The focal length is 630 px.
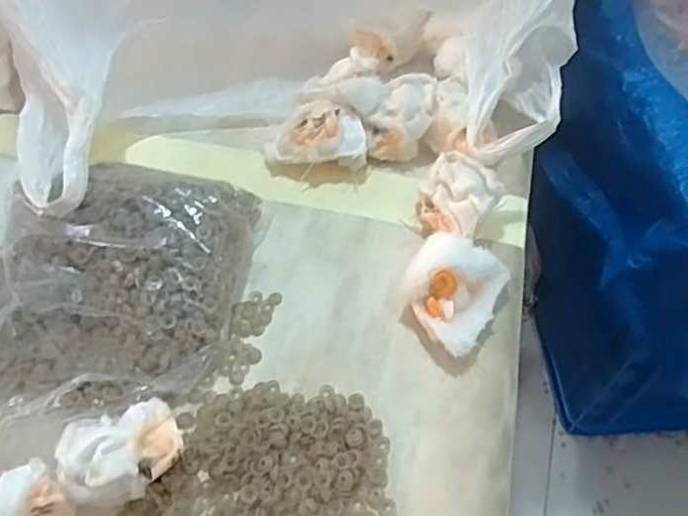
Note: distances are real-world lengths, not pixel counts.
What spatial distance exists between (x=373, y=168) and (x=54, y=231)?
215mm

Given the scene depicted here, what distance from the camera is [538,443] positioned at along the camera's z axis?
41.42 inches

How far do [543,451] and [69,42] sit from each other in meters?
0.926

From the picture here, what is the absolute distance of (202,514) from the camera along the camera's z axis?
1.078 feet

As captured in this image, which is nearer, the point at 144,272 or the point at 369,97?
the point at 144,272

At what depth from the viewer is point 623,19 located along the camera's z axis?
0.798 m

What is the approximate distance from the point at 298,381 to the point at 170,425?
2.89 inches

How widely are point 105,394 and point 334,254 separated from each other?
16.0 centimetres

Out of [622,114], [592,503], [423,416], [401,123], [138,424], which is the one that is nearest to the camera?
[138,424]

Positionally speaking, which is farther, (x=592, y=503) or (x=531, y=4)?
(x=592, y=503)

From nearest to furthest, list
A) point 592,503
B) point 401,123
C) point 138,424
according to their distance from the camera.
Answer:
point 138,424 < point 401,123 < point 592,503

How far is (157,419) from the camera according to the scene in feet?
1.086

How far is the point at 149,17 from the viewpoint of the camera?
46.9 cm

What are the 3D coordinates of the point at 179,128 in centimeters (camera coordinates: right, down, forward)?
(-12.7, -10.0, 48.7)

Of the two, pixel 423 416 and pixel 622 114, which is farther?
pixel 622 114

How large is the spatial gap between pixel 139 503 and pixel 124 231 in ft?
0.505

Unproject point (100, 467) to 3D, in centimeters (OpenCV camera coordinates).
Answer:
(-11.8, 10.2, 30.6)

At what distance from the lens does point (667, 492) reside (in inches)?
39.44

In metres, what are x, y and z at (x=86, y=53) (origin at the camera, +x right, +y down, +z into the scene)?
(-0.172, -0.137, 0.423)

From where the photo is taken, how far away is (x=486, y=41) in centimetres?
45.4

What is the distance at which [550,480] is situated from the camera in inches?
39.89

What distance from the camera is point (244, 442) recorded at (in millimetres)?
341

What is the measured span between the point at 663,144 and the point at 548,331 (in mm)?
473
